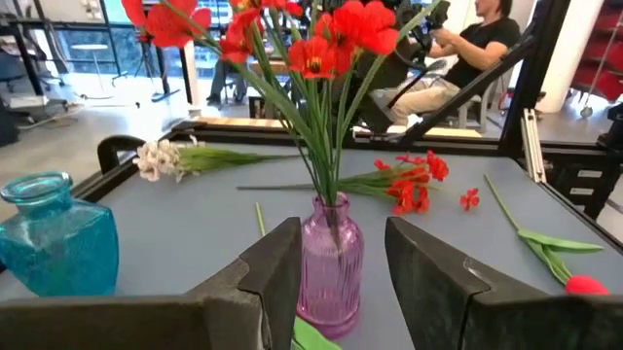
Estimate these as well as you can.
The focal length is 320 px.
viewer distance to the purple vase at (330, 262): 25.3 centimeters
the blue vase at (57, 238) lateral displacement from the jaws: 22.2 centimeters to the left
forward gap from the gripper tips along the gripper's pointing direction to the blue vase at (57, 238): 12.7 centimeters
